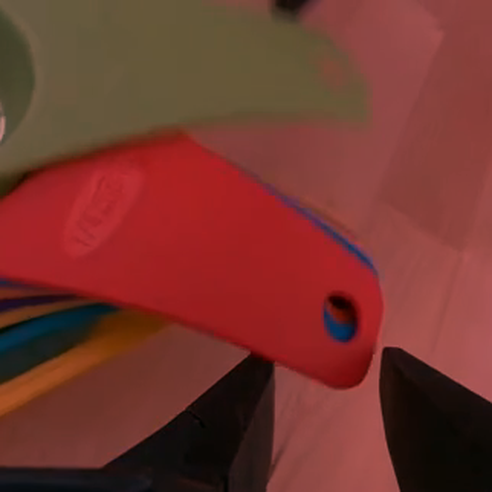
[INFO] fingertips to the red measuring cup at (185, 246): 2.7 cm left, 3.0 cm up, 0.8 cm back
